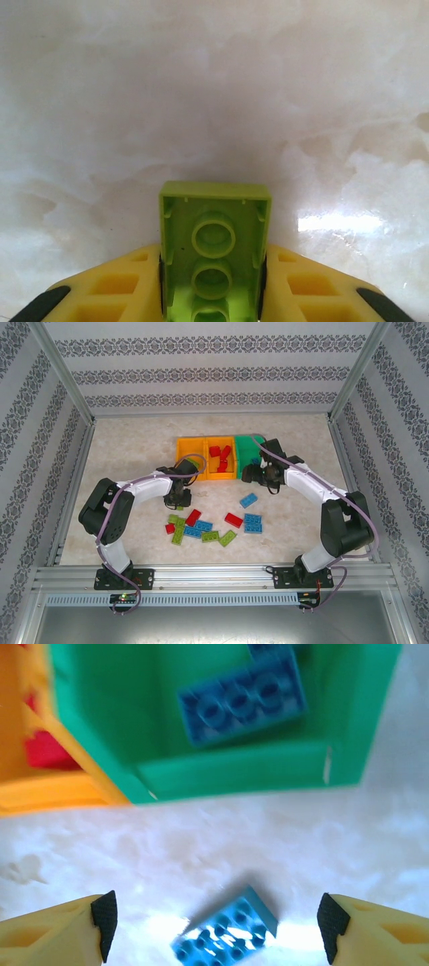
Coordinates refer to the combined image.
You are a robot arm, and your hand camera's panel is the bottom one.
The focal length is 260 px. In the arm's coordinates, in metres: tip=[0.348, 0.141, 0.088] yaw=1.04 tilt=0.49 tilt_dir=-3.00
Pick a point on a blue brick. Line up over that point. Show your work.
Blue brick: pixel (224, 934)
Going straight down, the gripper lands at: (254, 854)
Offset right in the image ≈ -0.013 m
Offset up in the image ≈ -0.045 m
Image right, in the arm's axes = (cos(yaw), sin(yaw)) = (cos(1.04), sin(1.04)) = (0.506, 0.862)
Image up, in the arm's axes = (-sin(yaw), cos(yaw)) = (-0.862, 0.506)
Move = offset right * image right + offset up * image up = -0.013 * (0.506, 0.862) + (-0.045) * (-0.862, 0.506) = (0.032, -0.034) m
New position = tip + move = (0.348, 0.141) + (0.032, -0.034) = (0.380, 0.107) m
Length of the move = sqrt(0.032^2 + (-0.034)^2) = 0.047 m
Lined up to begin with (within 0.02 m)? 0.047 >= 0.02, so no
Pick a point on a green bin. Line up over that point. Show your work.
Green bin: pixel (227, 775)
Going straight down, the gripper lands at: (254, 854)
Offset right in the image ≈ -0.006 m
Offset up in the image ≈ 0.048 m
Image right, in the arm's axes = (cos(yaw), sin(yaw)) = (cos(1.04), sin(1.04)) = (0.506, 0.862)
Image up, in the arm's axes = (-sin(yaw), cos(yaw)) = (-0.862, 0.506)
Move = offset right * image right + offset up * image up = -0.006 * (0.506, 0.862) + 0.048 * (-0.862, 0.506) = (-0.044, 0.019) m
New position = tip + move = (0.348, 0.141) + (-0.044, 0.019) = (0.304, 0.160) m
Length of the move = sqrt((-0.044)^2 + 0.019^2) = 0.048 m
Lined up to begin with (within 0.02 m)? 0.048 >= 0.02, so no
